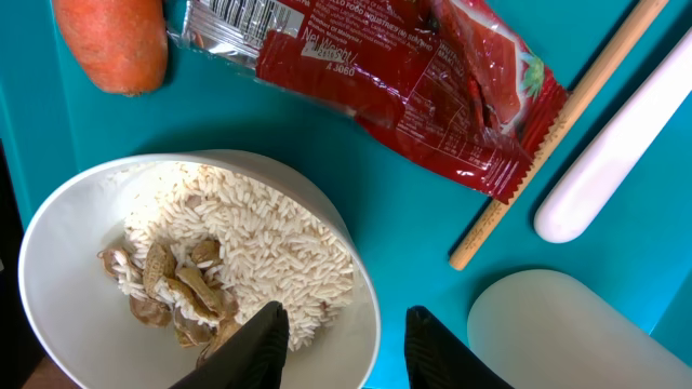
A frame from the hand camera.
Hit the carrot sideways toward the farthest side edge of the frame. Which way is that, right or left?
right
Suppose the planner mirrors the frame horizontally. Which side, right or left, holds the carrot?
right
